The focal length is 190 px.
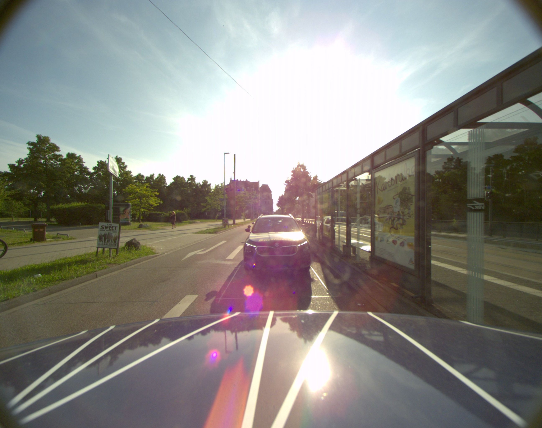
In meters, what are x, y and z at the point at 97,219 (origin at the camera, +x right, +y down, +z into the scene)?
(-21.48, 0.39, 23.49)

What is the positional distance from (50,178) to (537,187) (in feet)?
200

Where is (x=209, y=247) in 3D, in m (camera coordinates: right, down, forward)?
(-3.27, 1.66, 9.95)

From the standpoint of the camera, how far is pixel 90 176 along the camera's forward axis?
1603 inches

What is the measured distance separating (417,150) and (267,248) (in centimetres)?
322

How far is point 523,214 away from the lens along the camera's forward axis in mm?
19223

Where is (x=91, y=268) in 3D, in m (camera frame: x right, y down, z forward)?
(-5.41, 1.56, 5.69)

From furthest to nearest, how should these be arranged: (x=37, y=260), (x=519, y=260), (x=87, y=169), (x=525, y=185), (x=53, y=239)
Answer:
(x=87, y=169)
(x=525, y=185)
(x=53, y=239)
(x=519, y=260)
(x=37, y=260)

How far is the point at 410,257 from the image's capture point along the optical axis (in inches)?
112

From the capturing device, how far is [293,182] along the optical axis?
652 inches

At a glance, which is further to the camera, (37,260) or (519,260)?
(519,260)

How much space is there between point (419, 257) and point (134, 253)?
9.15 meters

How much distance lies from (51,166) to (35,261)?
131 ft

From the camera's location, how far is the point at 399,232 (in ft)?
10.2

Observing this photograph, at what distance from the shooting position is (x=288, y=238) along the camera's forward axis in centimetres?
520

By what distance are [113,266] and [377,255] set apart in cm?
753

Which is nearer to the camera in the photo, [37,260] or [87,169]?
[37,260]

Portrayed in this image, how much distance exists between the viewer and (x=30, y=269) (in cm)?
541

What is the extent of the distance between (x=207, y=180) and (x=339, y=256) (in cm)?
6108

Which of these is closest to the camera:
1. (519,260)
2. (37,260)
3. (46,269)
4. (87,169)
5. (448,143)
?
(448,143)

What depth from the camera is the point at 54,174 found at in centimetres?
3082

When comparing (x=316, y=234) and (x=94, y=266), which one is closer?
(x=94, y=266)

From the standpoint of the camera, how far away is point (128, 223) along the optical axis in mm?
21906
